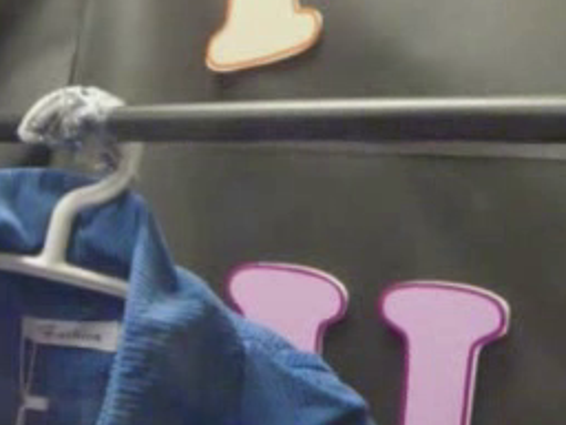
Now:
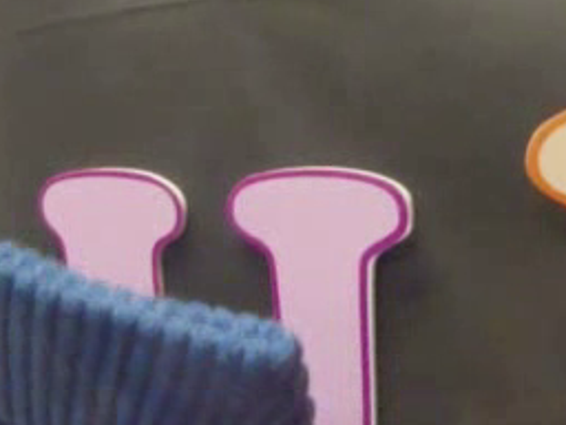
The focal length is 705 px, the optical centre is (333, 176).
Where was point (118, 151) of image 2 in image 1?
[298, 253]
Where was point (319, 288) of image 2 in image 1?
[438, 364]
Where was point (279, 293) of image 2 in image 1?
[409, 365]
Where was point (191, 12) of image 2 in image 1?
[365, 159]
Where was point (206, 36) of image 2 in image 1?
[375, 179]
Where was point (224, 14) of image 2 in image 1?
[390, 165]
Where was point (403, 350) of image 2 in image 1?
[489, 412]
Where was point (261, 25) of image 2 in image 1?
[417, 177]
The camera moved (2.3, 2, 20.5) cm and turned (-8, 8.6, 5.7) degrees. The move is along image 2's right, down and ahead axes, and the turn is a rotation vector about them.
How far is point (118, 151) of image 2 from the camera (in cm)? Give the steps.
Same point in image 1: (298, 253)
Lens distortion: too large to triangulate
Depth by eye ~ 52.2 cm
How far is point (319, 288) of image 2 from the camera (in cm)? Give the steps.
Same point in image 1: (438, 364)
Lens distortion: too large to triangulate
Depth by eye ~ 44.4 cm
